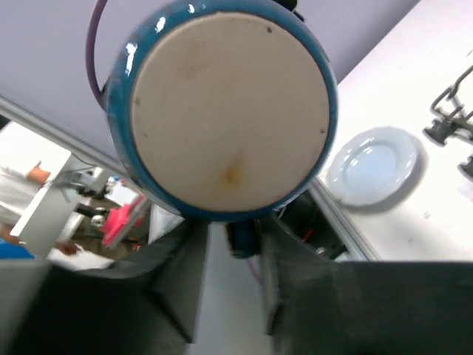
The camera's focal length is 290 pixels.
Prompt: Does the pale plate at (372, 166) have a width smaller than 30 cm?
Response: yes

Prompt: Given that the blue mug at (217, 100) won't move, must the pale plate at (372, 166) go left or right to reach it?
Response: left

Prompt: Is the blue mug at (217, 100) farther from the camera or closer to it than the pale plate at (372, 166)?
Response: closer

